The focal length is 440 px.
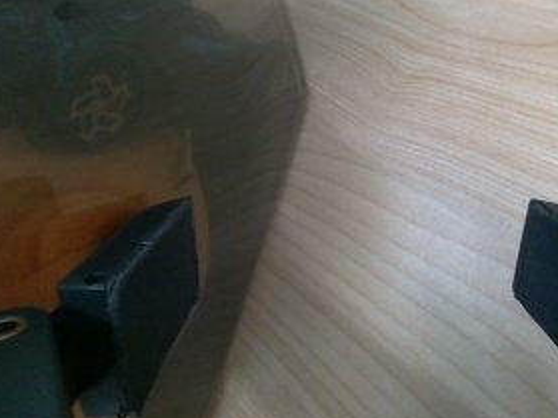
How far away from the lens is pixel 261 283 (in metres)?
0.157

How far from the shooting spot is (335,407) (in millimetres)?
125

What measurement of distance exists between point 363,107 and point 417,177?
47mm

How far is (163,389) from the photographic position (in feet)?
0.486

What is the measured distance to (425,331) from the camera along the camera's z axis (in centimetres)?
12.7

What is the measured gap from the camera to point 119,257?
75mm

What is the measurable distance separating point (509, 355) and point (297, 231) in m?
0.081

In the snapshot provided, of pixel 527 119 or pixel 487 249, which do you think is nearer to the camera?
pixel 487 249

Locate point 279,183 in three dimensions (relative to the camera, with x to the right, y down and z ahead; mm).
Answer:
(0, -11, 180)

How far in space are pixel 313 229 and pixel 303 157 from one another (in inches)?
1.44

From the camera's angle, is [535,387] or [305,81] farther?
[305,81]

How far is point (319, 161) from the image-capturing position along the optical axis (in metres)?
0.179

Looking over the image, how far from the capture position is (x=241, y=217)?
170mm

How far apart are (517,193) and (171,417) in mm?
135

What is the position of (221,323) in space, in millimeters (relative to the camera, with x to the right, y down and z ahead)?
(-20, 40, 154)

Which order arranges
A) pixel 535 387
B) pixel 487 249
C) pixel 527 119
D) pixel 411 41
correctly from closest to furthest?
1. pixel 535 387
2. pixel 487 249
3. pixel 527 119
4. pixel 411 41

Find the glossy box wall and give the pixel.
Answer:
(91, 87)

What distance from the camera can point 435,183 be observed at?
153 millimetres
